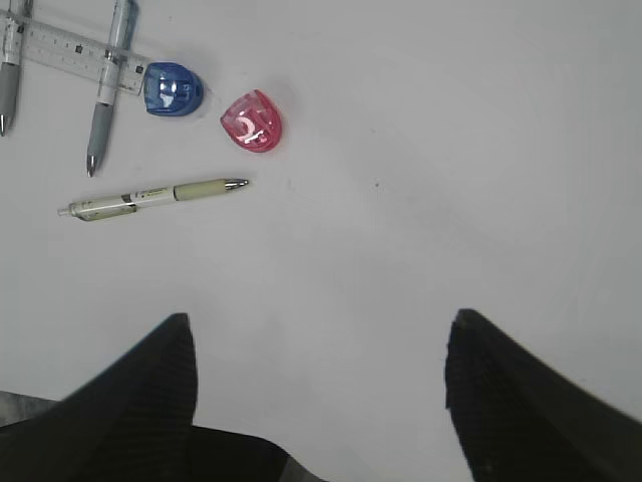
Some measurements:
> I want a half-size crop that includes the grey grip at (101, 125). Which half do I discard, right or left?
Right
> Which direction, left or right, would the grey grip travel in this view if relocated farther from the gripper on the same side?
Left
